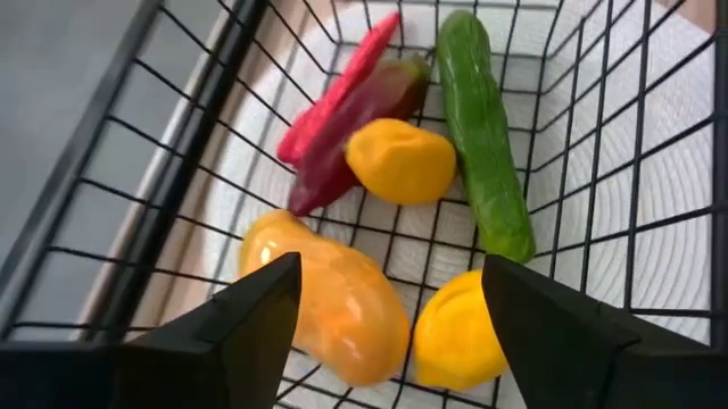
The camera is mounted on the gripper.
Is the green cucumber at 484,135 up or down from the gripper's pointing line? up
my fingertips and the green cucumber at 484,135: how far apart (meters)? ~0.131 meters
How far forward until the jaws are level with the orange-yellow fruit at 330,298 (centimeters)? ~6.1 centimeters
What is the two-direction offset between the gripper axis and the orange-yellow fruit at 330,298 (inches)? 1.1 inches to the left and 2.0 inches down
